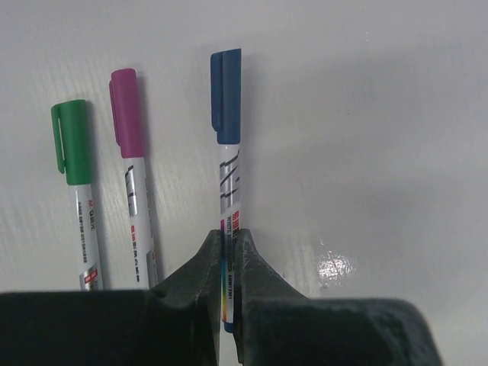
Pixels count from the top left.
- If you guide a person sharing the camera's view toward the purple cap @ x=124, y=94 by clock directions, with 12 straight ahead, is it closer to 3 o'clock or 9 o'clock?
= 9 o'clock
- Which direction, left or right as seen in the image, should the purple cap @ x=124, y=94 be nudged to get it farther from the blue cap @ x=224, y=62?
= left
